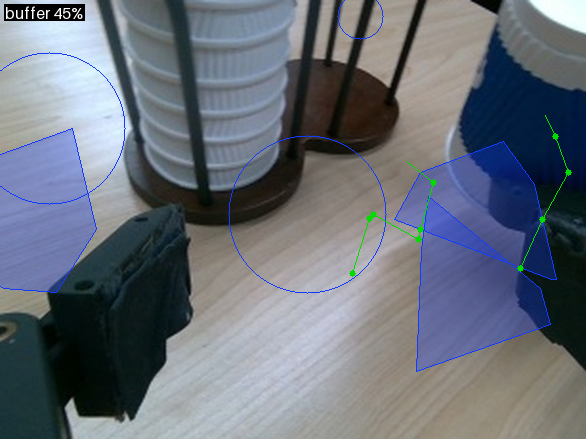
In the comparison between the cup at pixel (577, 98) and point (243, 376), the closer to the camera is the cup at pixel (577, 98).
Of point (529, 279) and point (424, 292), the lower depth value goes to point (529, 279).
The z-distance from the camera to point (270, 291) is 20.7 cm.
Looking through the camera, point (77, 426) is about 15.9 cm away.
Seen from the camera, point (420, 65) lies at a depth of 38.3 cm.
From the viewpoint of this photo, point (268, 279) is 21.1 cm away.
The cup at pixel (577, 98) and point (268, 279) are 15.0 cm apart.
